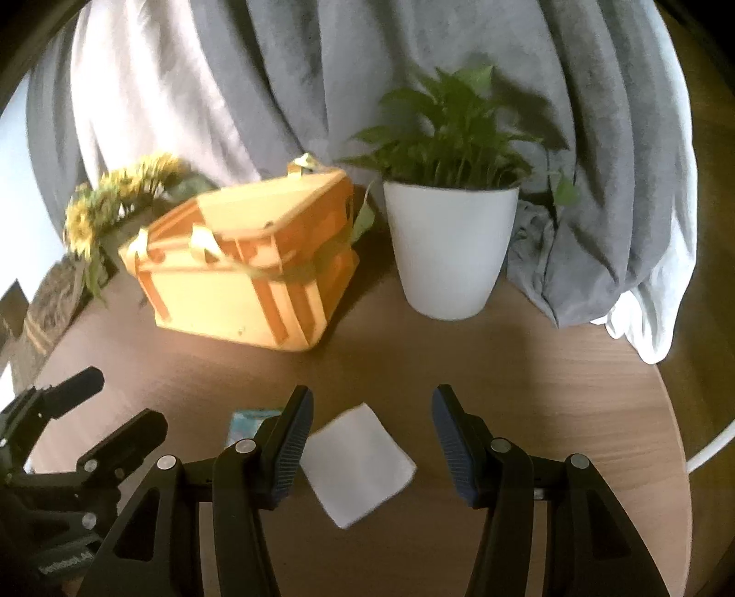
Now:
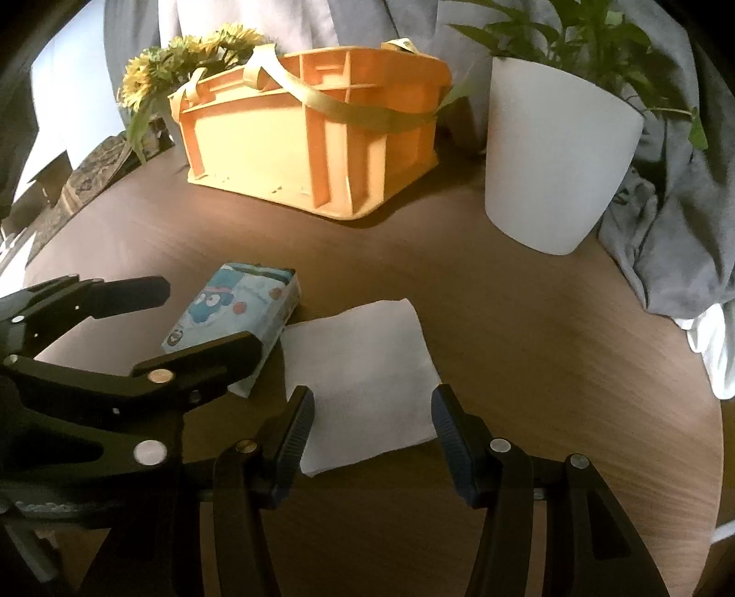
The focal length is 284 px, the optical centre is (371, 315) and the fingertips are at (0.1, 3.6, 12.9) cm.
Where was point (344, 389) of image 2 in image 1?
[342, 477]
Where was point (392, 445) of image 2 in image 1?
[380, 499]
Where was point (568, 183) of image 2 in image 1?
[462, 268]
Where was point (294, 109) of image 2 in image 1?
[239, 272]
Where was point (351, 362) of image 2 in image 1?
[341, 458]
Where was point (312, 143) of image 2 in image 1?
[262, 298]
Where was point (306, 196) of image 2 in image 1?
[267, 335]
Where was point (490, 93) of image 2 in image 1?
[387, 208]
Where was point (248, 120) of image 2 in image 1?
[200, 279]
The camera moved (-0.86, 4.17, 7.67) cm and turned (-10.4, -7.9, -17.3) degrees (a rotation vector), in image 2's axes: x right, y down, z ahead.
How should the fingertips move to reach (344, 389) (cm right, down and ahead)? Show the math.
Same point in image 1: (342, 477)
Lens distortion: too large to triangulate
Depth by eye ~ 12.9 cm
Right of the camera ~ -1.3 cm
Down from the camera ~ 3.5 cm
Offset = (right, down, depth) - fingertips = (-1.3, 3.5, 12.9) - (0.1, 3.6, 12.9) = (-1.4, -0.1, 0.0) cm
Between the fingers? yes
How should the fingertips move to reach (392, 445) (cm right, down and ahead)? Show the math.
Same point in image 1: (380, 499)
Lens distortion: too large to triangulate
Depth by eye ~ 11.1 cm
Right of the camera ~ 0.9 cm
Down from the camera ~ 5.5 cm
Offset = (right, down, depth) - fingertips = (0.9, 5.5, 11.1) - (0.1, 3.6, 12.9) = (0.8, 1.9, -1.8) cm
Between the fingers? maybe
